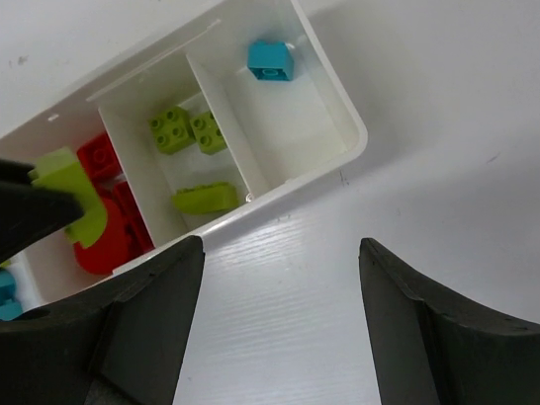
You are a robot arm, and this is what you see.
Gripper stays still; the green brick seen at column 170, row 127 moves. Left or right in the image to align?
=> right
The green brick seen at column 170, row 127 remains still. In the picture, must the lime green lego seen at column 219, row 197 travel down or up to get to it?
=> up
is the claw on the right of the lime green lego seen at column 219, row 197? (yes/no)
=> Yes
